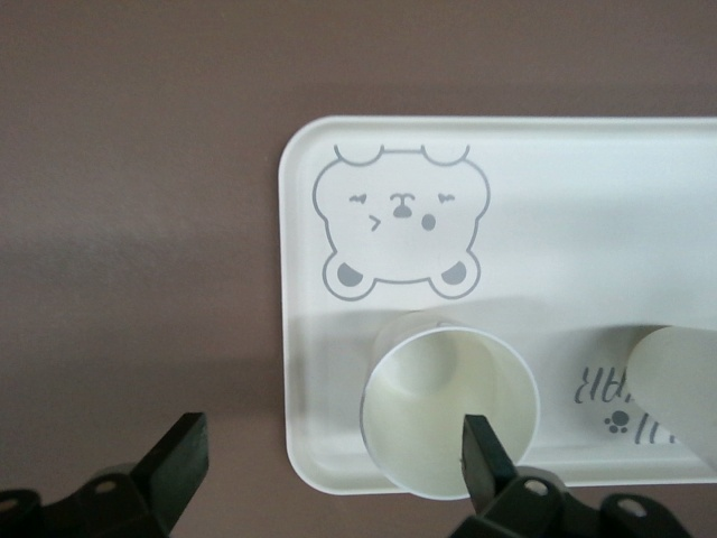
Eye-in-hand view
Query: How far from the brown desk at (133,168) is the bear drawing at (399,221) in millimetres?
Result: 157
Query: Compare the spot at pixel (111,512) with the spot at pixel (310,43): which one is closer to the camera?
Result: spot at pixel (111,512)
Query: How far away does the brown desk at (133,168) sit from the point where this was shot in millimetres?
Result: 249
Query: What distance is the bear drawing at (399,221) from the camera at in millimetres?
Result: 255
